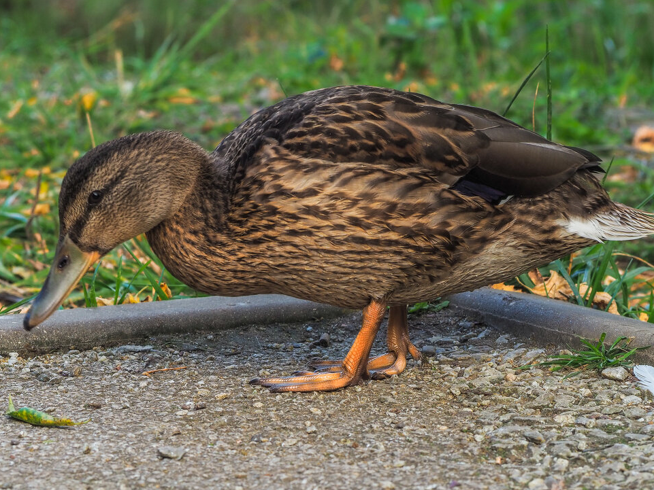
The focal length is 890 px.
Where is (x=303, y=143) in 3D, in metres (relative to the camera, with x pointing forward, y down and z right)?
(2.88, -0.33, -0.07)

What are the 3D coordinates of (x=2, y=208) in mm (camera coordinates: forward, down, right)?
(4507, -185, -1639)

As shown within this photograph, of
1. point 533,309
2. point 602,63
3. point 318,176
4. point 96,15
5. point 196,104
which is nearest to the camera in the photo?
point 318,176

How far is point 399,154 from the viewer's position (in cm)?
287

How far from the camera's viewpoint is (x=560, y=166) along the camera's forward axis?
2974 millimetres

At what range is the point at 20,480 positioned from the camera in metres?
2.28

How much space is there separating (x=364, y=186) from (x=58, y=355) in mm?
1323

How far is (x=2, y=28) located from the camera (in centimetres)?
923

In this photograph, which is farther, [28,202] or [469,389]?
[28,202]

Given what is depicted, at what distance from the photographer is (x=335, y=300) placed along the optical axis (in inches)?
118

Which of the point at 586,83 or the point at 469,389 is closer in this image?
the point at 469,389

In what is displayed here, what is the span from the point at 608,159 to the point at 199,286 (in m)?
3.35

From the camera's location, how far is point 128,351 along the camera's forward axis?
3305 mm

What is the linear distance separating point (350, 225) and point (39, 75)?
461 centimetres

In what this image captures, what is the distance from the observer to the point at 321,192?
280cm

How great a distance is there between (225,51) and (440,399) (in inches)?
261

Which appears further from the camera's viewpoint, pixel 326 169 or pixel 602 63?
pixel 602 63

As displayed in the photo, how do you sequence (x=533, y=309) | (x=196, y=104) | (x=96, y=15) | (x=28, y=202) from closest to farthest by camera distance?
1. (x=533, y=309)
2. (x=28, y=202)
3. (x=196, y=104)
4. (x=96, y=15)

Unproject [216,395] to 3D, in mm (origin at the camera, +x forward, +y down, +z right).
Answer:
(2896, 490, -358)

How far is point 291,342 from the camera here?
11.6ft

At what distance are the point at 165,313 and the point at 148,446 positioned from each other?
1.01 meters

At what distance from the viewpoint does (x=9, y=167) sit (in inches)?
206

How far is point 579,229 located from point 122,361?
1.67 meters
